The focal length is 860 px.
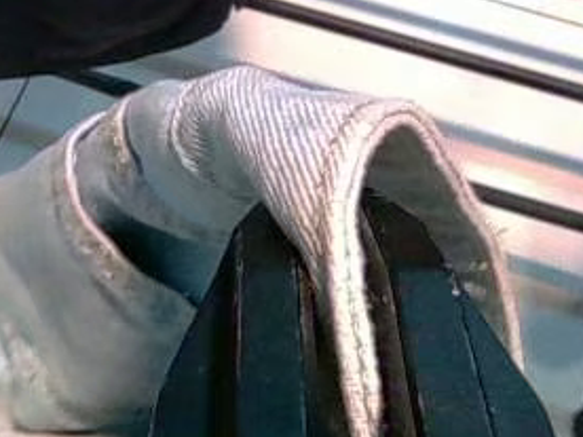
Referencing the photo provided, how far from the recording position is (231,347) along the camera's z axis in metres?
0.077

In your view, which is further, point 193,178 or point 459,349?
point 193,178

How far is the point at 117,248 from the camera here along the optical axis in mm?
137

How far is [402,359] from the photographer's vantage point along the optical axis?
7.7cm

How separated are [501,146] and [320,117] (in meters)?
0.715

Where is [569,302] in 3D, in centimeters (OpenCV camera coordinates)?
(22.9, 6.8, 72.7)

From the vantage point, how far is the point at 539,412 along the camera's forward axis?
7.6 centimetres

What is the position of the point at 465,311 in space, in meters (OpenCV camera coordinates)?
(0.016, 0.008, 0.082)

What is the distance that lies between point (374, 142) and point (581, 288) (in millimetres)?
692

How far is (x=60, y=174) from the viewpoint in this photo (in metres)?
0.142

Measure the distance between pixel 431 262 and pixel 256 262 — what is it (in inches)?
0.69

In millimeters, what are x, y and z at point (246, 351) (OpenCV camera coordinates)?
(-4, 11, 75)

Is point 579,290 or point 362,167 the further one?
point 579,290

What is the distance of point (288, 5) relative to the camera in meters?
0.714

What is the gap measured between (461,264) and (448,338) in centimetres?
3.0

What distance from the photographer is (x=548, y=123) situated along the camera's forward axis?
2.570ft

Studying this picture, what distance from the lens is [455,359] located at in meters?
0.077

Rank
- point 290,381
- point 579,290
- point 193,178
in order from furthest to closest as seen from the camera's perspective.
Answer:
point 579,290
point 193,178
point 290,381

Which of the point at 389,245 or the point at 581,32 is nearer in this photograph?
the point at 389,245

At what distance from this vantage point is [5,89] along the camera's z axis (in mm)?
749

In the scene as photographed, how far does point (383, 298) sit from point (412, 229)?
11 mm

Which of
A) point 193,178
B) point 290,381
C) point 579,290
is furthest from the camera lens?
point 579,290

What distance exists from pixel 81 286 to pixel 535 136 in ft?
2.261
